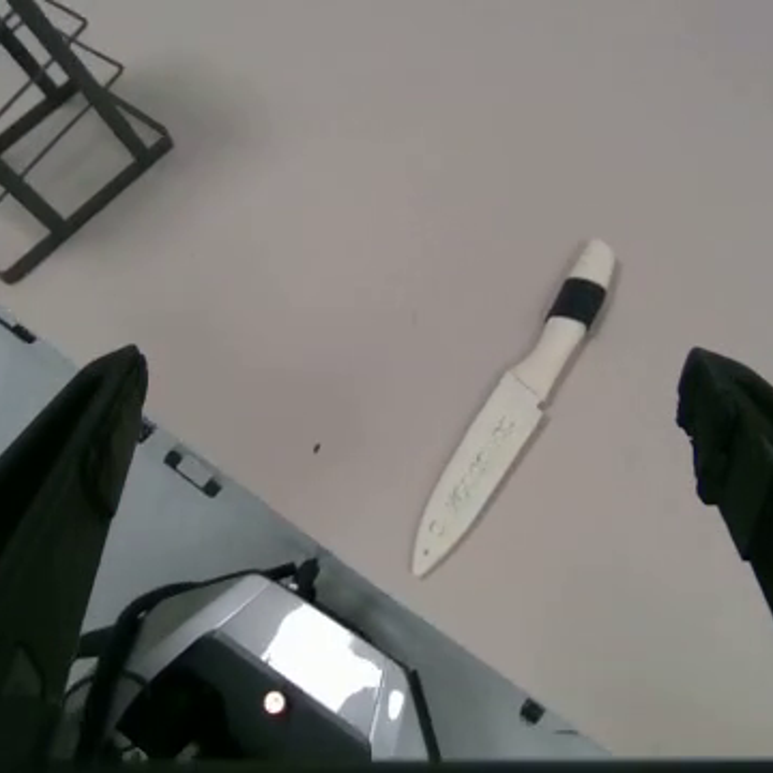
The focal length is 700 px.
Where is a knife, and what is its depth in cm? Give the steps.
Pixel: (507, 419)
Edge pixels: (413, 568), (613, 255)
Size in pixels = sqrt((613 - 413)**2 + (568 - 255)**2) = 371 px
True size ~ 18.9 cm
Distance from the camera = focal length * true size / size in pixels = 700 * 18.9 / 371 = 35.7 cm
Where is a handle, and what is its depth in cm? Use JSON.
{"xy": [578, 301], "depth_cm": 35.0}
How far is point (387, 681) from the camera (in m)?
0.85
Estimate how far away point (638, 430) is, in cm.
33.2
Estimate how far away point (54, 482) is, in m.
0.09
